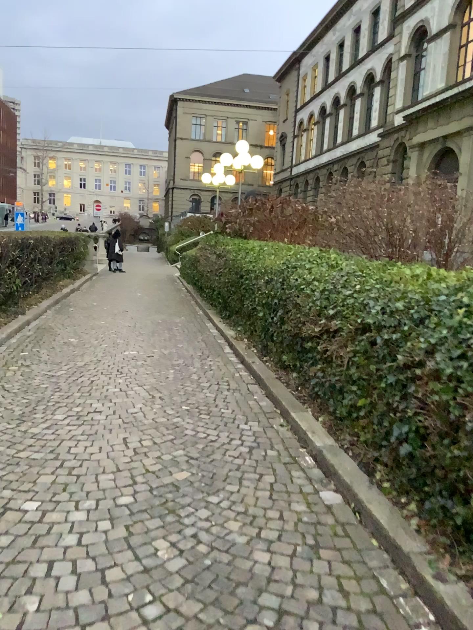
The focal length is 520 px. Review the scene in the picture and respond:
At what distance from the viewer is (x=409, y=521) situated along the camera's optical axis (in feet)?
8.77

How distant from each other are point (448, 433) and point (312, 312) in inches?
97.2

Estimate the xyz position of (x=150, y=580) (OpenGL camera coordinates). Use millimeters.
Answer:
(-361, -1156, -2207)

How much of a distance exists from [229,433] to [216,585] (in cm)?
176

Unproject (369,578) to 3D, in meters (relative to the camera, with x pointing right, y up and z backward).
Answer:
(0.59, -1.19, -2.29)

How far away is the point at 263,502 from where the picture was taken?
2.93 meters

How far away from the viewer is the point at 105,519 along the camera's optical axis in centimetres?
266

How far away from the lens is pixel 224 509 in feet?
9.25

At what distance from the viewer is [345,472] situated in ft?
10.4

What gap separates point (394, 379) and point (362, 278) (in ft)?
4.85

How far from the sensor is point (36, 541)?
8.05 feet

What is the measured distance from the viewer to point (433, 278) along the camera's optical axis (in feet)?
12.4

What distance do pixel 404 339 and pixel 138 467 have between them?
1.87 meters

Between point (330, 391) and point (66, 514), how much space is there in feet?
7.40

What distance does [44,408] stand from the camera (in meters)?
4.30

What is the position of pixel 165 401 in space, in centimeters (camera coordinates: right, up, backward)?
(-62, -82, -458)

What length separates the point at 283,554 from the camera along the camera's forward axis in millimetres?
2445

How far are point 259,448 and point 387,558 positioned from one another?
1388 mm
